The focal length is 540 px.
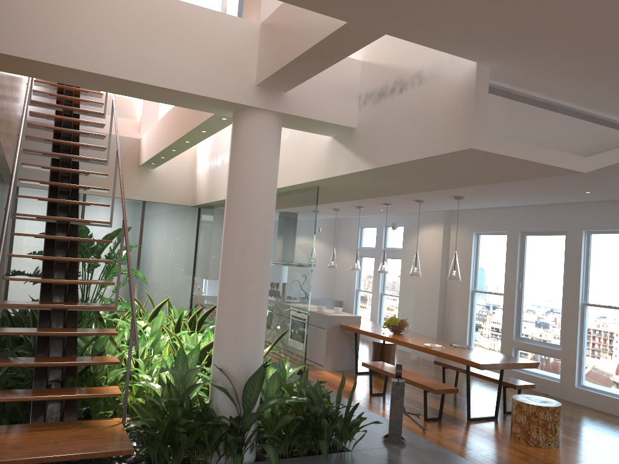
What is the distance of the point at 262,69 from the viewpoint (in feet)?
10.8

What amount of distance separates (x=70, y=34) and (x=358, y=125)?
1.84 metres

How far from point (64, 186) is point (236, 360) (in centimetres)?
276

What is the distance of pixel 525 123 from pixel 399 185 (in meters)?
1.23

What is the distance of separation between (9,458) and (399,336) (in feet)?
17.6

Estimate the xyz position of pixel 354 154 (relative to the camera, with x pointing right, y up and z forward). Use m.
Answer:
(0.31, 0.53, 3.69)

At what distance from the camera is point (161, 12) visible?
3101 mm

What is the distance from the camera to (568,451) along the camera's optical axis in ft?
16.9

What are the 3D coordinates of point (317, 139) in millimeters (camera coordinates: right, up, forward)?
(60, 731, 4226)

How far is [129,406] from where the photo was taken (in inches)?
151

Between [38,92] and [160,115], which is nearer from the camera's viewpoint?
[38,92]

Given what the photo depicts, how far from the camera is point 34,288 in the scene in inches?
263

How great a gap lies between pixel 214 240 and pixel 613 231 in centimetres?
519

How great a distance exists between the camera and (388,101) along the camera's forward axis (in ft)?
11.1

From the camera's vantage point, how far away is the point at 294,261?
15.5ft

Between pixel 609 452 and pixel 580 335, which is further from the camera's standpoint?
pixel 580 335

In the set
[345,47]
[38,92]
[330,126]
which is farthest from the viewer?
[38,92]

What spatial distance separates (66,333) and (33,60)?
72.9 inches

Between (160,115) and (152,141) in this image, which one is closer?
(152,141)

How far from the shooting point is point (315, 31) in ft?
8.72

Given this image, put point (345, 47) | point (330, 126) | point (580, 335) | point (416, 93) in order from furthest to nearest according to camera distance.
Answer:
point (580, 335) → point (330, 126) → point (416, 93) → point (345, 47)

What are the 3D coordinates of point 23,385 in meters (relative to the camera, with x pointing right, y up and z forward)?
(-2.06, -1.11, 3.86)

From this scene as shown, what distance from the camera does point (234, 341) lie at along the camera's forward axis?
10.9 feet
